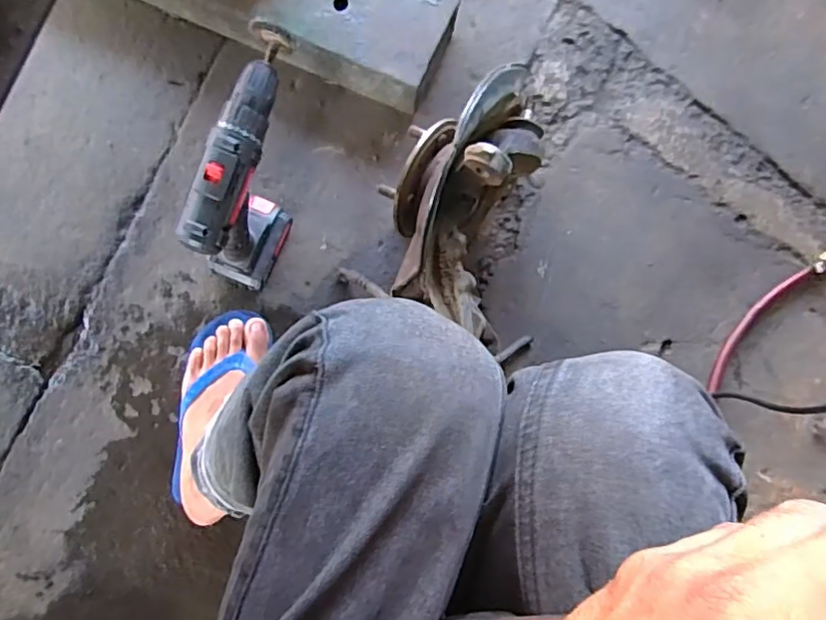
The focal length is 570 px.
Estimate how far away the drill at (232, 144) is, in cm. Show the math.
Opposite edges: (290, 38), (210, 265)
Real span ≈ 26.5 cm
Apparent span = sqrt((290 - 210)^2 + (265 - 38)^2) = 241 px
Distance = focal length * real span / apparent span = 570 * 26.5 / 241 = 62.7 cm
